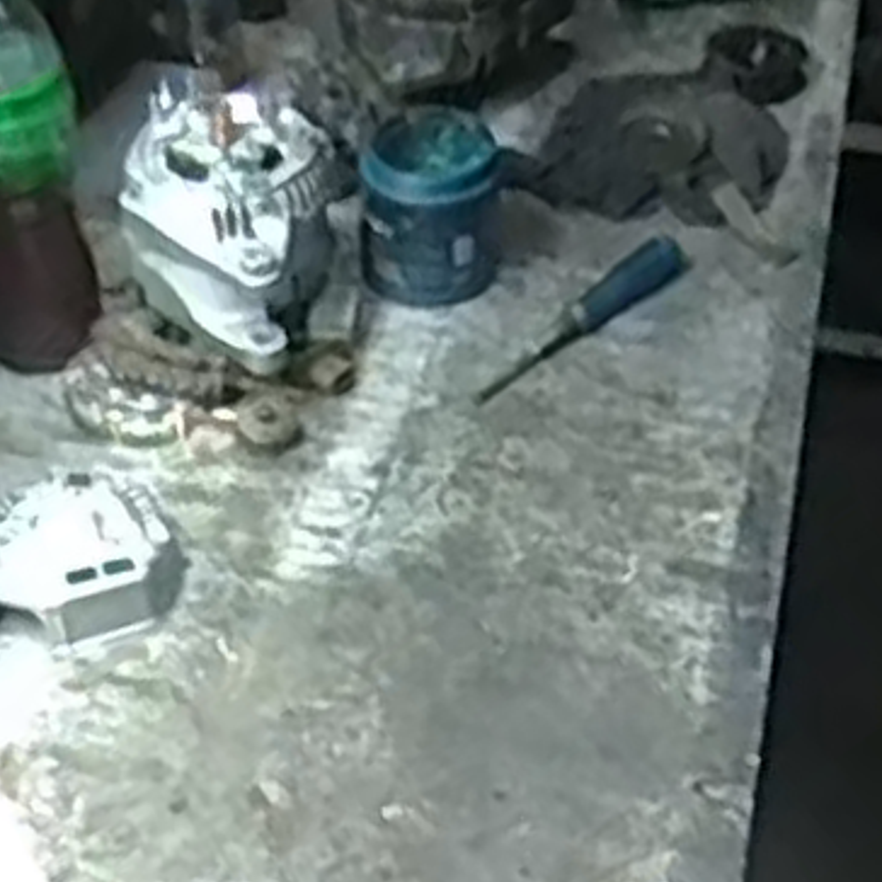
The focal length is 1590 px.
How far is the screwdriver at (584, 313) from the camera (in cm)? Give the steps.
Edge pixels: (475, 402), (682, 246)
Actual size parallel to the image plane ≈ 17.3 cm
Apparent size = √((682 − 475)² + (402 − 246)²) = 259 px
Distance = focal length × actual size ÷ apparent size = 1590 × 17.3 ÷ 259 = 106.2 cm
